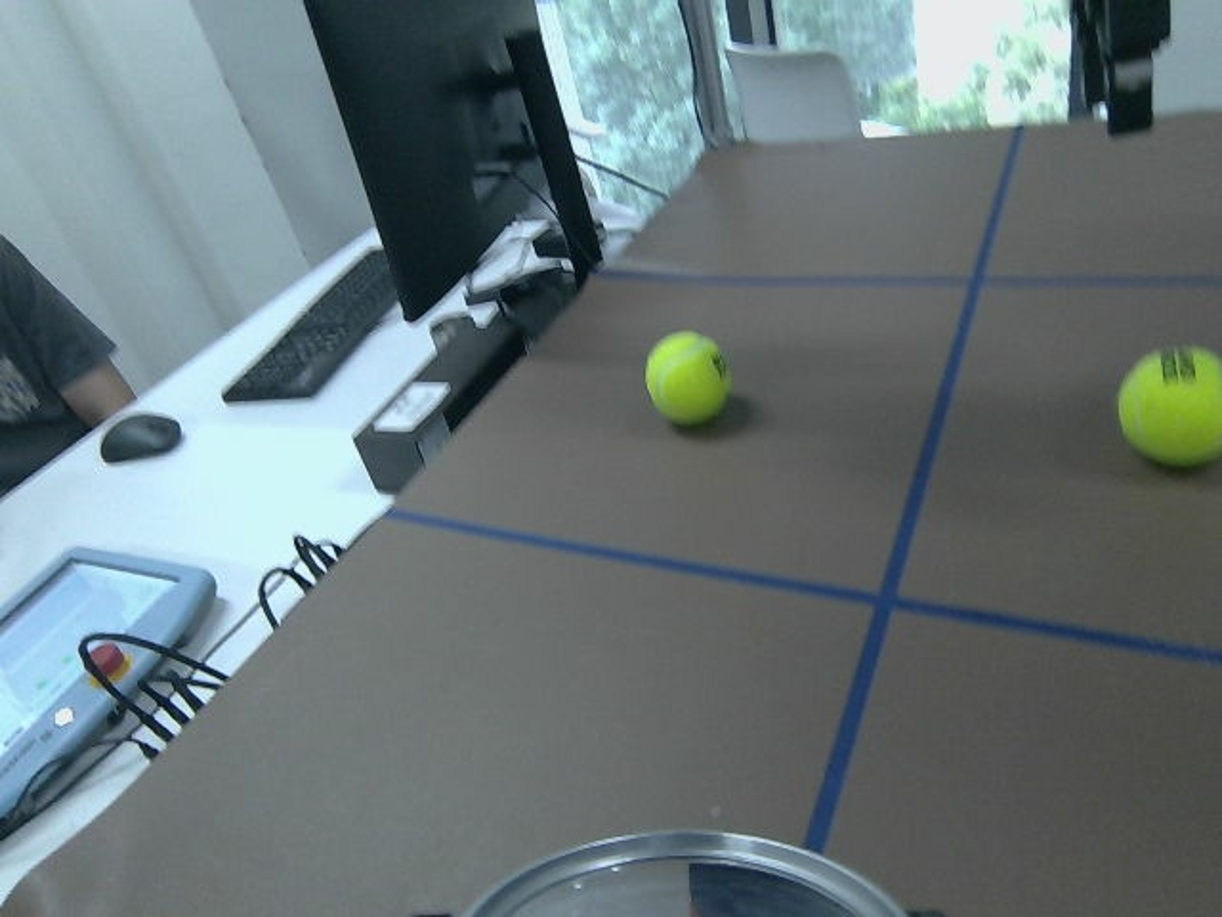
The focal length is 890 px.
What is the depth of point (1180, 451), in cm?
54.9
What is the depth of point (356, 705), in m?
0.573
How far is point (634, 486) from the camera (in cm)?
68.3
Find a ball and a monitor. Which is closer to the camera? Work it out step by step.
Ball: pixel (1169, 400), depth ~ 54.2 cm
Monitor: pixel (451, 115), depth ~ 87.3 cm
Depths: 54.2 < 87.3
Closer to the camera: ball
